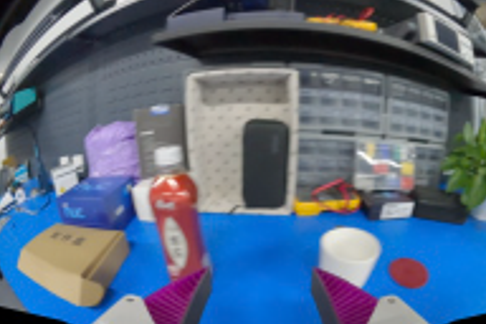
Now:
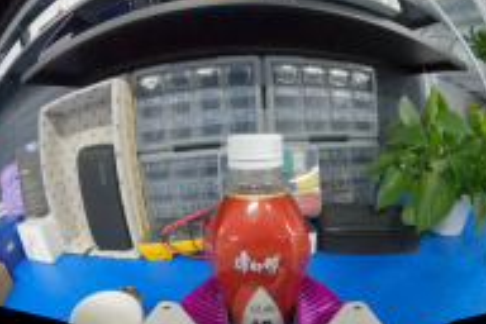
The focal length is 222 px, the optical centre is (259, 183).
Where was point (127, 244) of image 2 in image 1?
[280, 202]
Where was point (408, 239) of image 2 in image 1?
[461, 215]
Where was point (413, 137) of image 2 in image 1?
[469, 150]
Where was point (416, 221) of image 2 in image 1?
[468, 202]
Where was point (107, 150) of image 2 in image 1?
[280, 126]
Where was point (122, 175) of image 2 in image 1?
[295, 148]
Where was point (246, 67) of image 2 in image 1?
[376, 81]
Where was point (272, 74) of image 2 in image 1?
[391, 89]
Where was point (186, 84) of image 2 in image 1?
[335, 84]
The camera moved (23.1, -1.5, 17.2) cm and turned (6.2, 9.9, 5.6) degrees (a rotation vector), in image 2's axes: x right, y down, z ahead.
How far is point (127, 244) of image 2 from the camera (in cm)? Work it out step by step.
Same point in image 1: (280, 202)
Lens distortion: too large to triangulate
Estimated depth ≈ 37.7 cm
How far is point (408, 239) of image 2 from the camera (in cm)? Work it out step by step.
Same point in image 1: (461, 215)
Lens distortion: too large to triangulate
Estimated depth ≈ 32.3 cm
